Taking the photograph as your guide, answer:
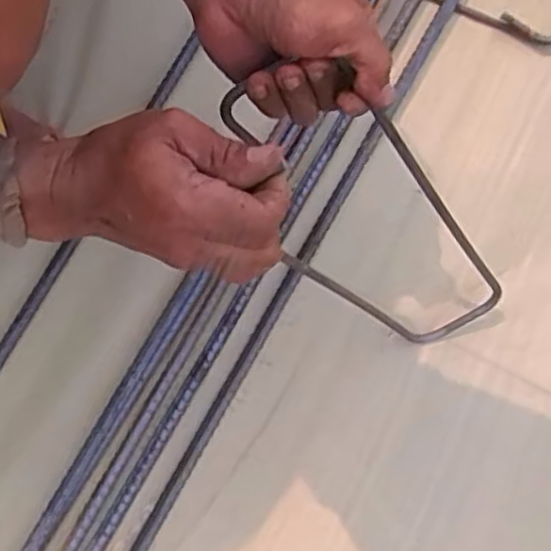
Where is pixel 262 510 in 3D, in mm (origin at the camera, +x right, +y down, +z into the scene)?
(-13, 183, 575)

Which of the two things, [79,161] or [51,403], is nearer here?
[79,161]

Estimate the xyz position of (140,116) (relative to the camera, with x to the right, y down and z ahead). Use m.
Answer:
(-0.068, -0.080, 0.342)

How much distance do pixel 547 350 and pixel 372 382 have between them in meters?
0.152

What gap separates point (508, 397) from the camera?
613 mm

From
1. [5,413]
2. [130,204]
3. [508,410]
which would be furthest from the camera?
[508,410]

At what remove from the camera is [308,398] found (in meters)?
0.588

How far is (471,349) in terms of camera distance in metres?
0.614

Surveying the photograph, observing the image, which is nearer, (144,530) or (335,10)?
(335,10)

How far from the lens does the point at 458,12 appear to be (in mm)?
643

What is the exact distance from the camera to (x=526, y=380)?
615 millimetres

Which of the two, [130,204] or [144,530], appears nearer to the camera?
[130,204]

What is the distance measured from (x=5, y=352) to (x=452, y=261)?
0.375 meters

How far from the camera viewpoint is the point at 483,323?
613 millimetres

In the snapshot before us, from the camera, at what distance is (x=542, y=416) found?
24.23 inches

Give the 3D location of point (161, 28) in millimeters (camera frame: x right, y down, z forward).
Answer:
(-99, -214, 588)

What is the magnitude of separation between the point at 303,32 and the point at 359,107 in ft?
0.196

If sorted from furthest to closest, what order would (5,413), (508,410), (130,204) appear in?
(508,410) → (5,413) → (130,204)

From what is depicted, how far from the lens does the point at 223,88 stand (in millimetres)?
648

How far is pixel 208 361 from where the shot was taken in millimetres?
565

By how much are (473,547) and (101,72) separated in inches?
19.19

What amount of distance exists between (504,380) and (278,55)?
370 millimetres

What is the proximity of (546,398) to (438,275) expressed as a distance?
13.3 cm
